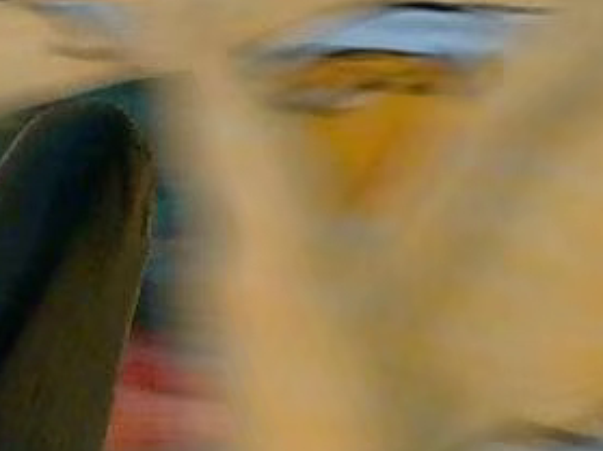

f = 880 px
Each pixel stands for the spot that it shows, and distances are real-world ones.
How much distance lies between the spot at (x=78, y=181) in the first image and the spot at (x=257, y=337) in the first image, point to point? 12.9 centimetres
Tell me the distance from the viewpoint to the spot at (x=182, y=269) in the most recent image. 23.2 centimetres
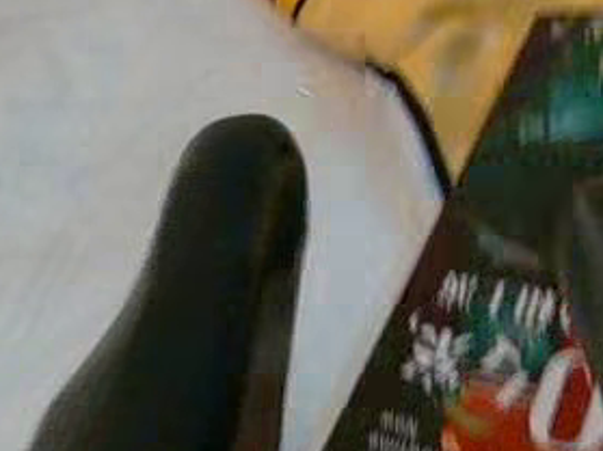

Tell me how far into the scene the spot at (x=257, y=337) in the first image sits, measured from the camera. 20.8 centimetres
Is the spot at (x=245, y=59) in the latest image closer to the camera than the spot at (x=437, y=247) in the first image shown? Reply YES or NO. NO
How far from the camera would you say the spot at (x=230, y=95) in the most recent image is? 36.6 centimetres
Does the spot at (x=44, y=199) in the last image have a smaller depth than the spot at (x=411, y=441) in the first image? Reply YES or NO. NO
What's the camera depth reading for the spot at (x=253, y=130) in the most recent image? 10.5 centimetres
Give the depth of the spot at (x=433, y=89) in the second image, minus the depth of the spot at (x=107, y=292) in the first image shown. 19.5 centimetres
